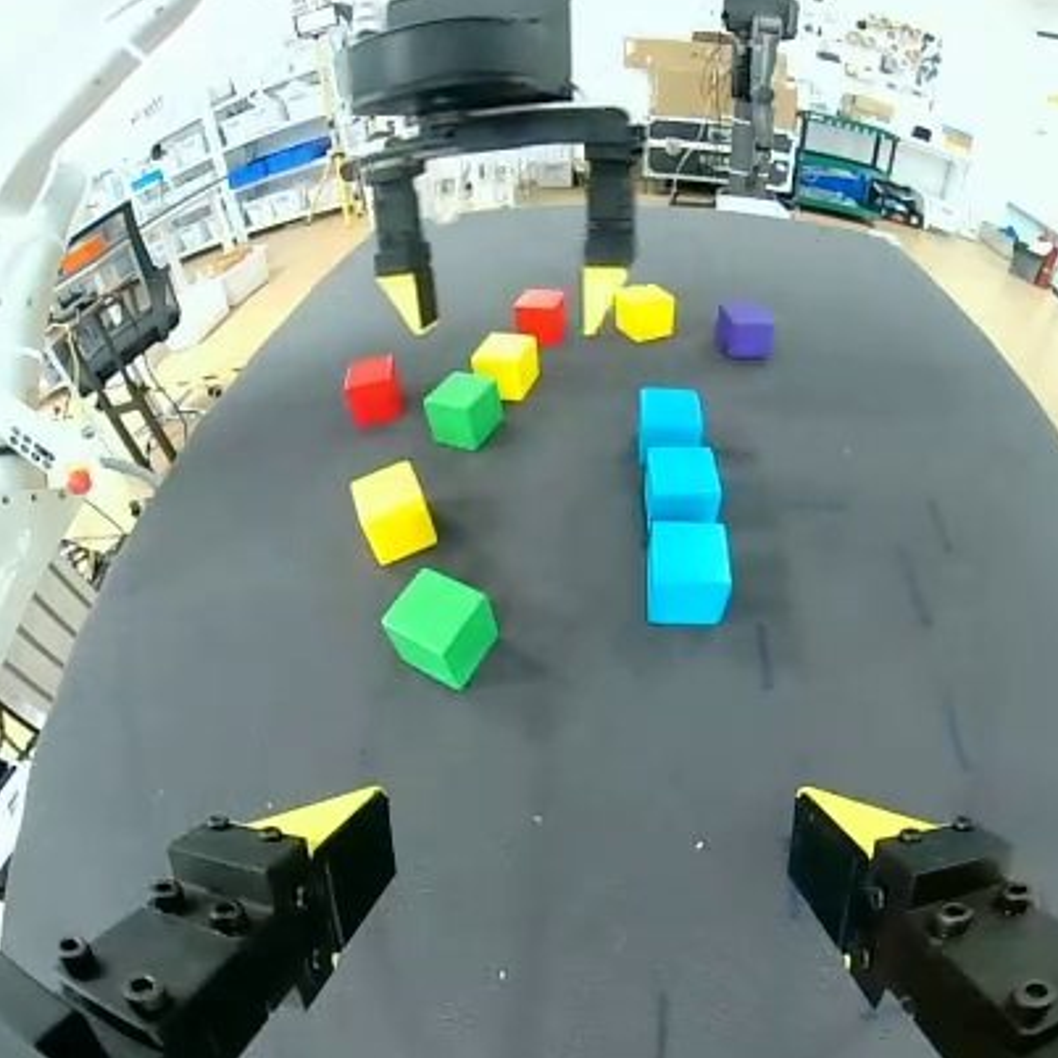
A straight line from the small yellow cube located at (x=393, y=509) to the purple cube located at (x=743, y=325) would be 25 cm long.
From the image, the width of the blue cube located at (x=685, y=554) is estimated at 3 cm.
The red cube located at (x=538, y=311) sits 33 cm from the camera.
